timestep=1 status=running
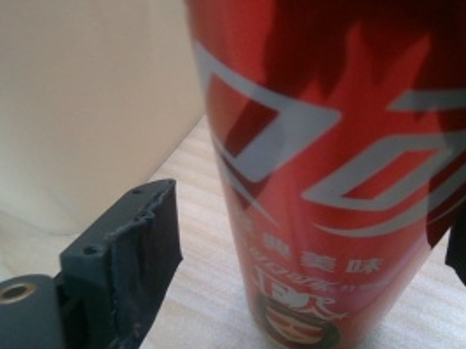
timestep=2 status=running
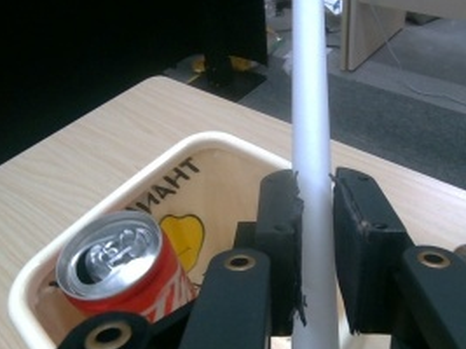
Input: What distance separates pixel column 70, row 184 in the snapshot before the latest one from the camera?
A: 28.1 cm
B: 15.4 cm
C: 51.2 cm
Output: B
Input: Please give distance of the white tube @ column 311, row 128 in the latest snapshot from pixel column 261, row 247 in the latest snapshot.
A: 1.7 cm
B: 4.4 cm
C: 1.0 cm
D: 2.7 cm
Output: B
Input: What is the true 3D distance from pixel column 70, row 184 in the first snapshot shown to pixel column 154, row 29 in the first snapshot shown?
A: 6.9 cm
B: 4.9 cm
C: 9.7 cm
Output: A
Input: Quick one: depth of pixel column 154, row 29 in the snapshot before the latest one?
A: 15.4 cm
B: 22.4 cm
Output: A
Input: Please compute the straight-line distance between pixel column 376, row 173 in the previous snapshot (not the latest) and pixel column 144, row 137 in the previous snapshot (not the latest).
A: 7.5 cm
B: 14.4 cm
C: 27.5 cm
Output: B
